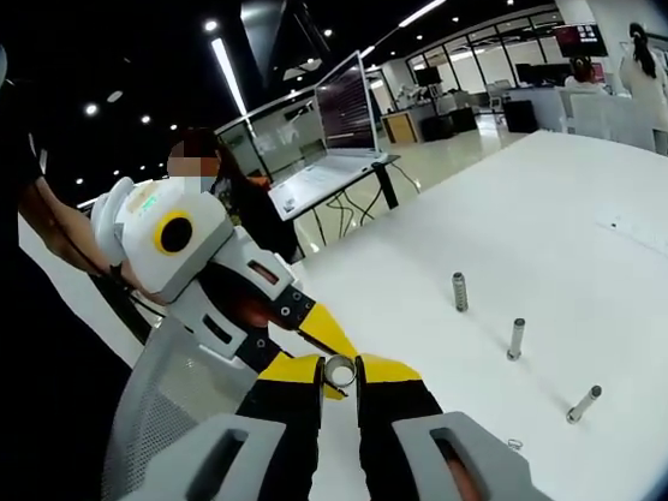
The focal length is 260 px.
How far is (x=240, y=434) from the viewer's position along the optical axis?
5.2 cm

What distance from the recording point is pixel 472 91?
4.18 m

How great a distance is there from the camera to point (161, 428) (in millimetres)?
166

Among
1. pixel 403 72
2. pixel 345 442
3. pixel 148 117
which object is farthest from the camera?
pixel 403 72

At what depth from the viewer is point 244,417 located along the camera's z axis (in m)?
0.06

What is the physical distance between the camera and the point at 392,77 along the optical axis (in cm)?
493.9

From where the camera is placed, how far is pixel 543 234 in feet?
1.04

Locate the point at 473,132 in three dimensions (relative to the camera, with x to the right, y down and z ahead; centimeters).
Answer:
(267.1, -224.1, 395.1)

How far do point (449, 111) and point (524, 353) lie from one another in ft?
17.25

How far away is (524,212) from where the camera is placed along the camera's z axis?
15.36 inches

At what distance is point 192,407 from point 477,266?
0.43 metres

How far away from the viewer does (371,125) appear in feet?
1.57

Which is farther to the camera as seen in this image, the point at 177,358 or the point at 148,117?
the point at 148,117

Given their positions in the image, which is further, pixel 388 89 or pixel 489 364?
pixel 388 89

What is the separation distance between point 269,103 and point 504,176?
5932mm

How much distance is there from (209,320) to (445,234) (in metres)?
0.43

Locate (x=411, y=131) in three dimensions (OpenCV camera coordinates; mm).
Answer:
(1525, -2340, 4462)

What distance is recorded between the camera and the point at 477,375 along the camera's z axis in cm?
21.2

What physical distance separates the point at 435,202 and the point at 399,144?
500.9cm

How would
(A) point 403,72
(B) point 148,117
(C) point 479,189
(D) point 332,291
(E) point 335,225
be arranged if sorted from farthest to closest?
1. (A) point 403,72
2. (B) point 148,117
3. (E) point 335,225
4. (C) point 479,189
5. (D) point 332,291

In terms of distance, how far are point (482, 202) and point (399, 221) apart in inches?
7.84

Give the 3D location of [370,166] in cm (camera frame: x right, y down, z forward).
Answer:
(7.7, -17.6, 50.8)

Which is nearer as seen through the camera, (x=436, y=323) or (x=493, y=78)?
(x=436, y=323)
